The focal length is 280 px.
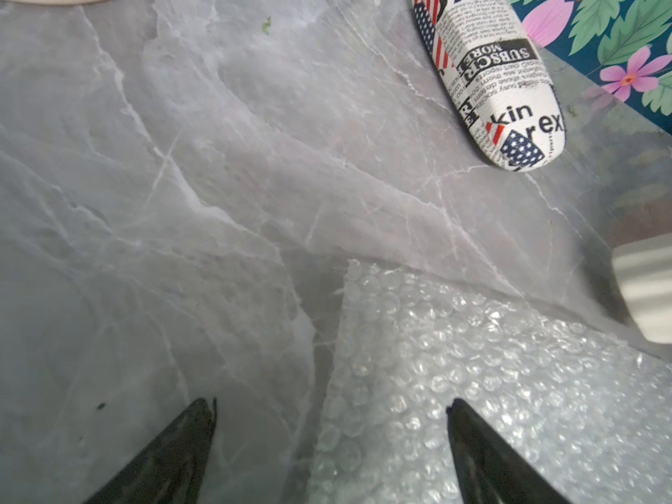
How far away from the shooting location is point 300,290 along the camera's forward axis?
0.391ft

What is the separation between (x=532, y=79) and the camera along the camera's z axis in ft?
0.537

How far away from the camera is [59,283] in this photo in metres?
0.094

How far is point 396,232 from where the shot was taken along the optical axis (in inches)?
5.70

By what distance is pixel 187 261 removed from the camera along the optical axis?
10.8 cm

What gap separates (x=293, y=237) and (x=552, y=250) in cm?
16.9

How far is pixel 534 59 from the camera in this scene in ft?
0.550

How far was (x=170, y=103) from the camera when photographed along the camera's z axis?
4.92 inches

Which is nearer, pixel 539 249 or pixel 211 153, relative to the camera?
pixel 211 153

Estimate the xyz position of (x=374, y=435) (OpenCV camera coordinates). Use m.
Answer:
(0.015, 0.068, 0.112)

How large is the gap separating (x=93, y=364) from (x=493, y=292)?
176 millimetres

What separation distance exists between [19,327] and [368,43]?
212mm

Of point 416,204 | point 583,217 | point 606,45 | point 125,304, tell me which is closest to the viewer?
point 125,304

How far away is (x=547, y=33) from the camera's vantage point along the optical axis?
0.939 ft

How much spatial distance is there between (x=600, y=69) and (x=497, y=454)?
0.414 meters

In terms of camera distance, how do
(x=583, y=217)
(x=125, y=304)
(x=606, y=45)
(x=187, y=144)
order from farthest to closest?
1. (x=606, y=45)
2. (x=583, y=217)
3. (x=187, y=144)
4. (x=125, y=304)

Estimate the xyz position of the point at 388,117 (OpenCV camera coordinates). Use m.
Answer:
(0.031, -0.075, 0.168)

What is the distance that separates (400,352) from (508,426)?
63 mm

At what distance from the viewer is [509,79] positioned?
0.162 m

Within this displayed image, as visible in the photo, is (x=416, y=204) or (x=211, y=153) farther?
(x=416, y=204)

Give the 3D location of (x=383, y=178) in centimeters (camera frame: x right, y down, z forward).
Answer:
(2.5, -3.7, 15.3)

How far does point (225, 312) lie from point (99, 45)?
12.3cm

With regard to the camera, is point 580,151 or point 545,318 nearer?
point 545,318
